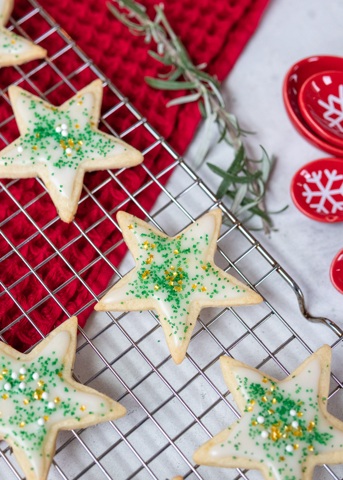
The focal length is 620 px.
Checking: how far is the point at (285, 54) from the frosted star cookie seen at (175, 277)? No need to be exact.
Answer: About 15cm.
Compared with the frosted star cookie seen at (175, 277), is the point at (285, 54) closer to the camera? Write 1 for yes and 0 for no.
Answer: 0
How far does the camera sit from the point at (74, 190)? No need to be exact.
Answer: About 29cm.
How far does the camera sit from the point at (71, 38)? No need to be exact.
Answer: About 32cm.
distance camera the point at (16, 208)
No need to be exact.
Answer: About 30cm.
